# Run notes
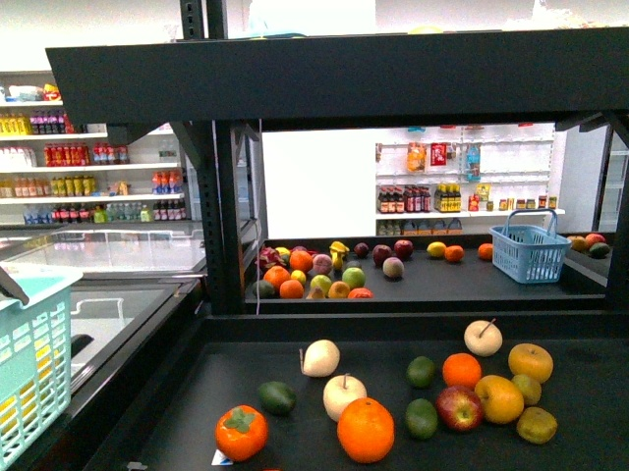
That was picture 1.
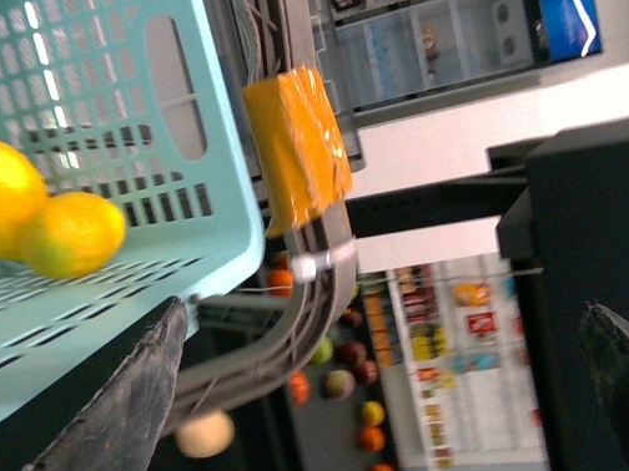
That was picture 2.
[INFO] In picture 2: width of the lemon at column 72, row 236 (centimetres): 5.3
